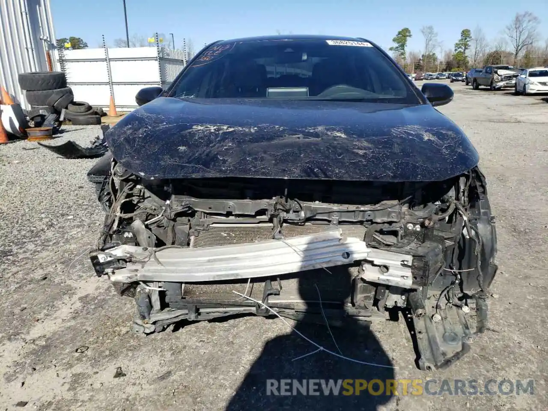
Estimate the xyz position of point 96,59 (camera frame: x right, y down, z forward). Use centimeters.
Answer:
(-610, -501, 1398)

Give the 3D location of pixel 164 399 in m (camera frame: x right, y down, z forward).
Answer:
(-0.55, 0.97, 2.04)

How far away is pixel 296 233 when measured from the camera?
6.96 ft

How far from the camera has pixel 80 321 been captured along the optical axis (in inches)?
105

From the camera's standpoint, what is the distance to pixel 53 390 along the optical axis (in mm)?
2107

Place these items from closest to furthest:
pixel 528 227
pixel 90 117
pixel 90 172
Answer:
pixel 90 172 → pixel 528 227 → pixel 90 117

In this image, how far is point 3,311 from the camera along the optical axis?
9.12 ft

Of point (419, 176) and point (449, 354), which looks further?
point (449, 354)

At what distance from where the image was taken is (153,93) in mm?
3359

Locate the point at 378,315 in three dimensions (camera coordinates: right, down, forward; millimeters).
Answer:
(557, 587, 2166)

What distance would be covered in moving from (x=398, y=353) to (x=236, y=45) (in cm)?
276

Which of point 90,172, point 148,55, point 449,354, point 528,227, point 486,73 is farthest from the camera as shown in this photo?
point 486,73

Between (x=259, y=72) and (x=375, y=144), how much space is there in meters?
1.56

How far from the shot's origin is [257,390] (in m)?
2.09

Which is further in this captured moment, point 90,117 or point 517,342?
point 90,117

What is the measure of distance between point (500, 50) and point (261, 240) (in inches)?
2658

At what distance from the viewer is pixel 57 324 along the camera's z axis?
264 centimetres

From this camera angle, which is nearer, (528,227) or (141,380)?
(141,380)

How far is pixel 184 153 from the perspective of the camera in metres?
2.00

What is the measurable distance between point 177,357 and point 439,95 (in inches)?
106

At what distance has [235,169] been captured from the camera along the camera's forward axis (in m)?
1.89

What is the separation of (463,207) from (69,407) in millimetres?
2258

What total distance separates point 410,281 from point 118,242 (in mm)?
1500
